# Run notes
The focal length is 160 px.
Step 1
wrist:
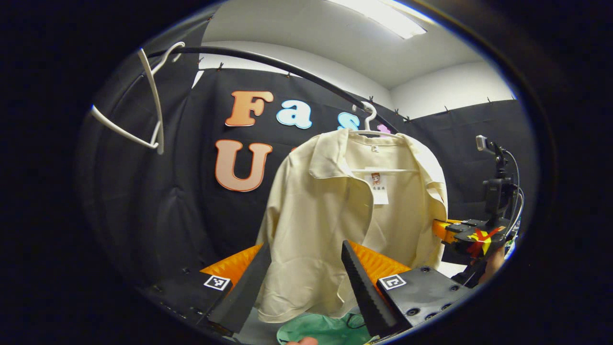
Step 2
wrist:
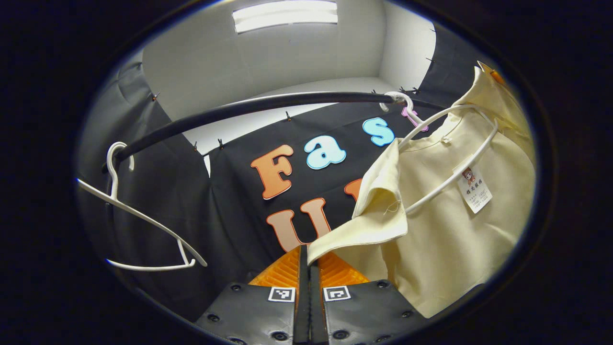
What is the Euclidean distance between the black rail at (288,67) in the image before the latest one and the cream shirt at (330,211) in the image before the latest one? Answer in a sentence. The distance separating the black rail at (288,67) in the image before the latest one and the cream shirt at (330,211) in the image before the latest one is roughly 31.1 cm.
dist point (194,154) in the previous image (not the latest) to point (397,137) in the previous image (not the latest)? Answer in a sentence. Measured in 3D, the distance from point (194,154) in the previous image (not the latest) to point (397,137) in the previous image (not the latest) is 94.8 cm.
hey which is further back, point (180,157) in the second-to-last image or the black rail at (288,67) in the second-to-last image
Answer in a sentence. Depth comparison of point (180,157) in the second-to-last image and the black rail at (288,67) in the second-to-last image: the farther is point (180,157) in the second-to-last image.
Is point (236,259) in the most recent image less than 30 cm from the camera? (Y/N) N
